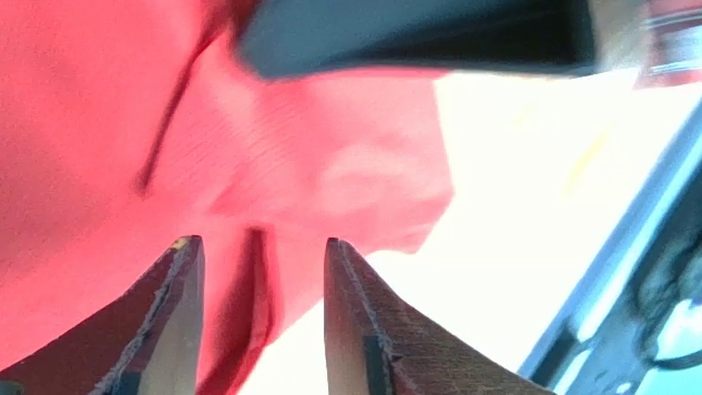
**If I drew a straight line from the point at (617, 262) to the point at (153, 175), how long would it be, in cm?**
31.4

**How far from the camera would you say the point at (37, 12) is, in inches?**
5.2

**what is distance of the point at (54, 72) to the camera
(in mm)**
140

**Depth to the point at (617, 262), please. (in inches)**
16.2

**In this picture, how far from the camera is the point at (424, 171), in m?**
0.239

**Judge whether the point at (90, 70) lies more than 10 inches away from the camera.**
No

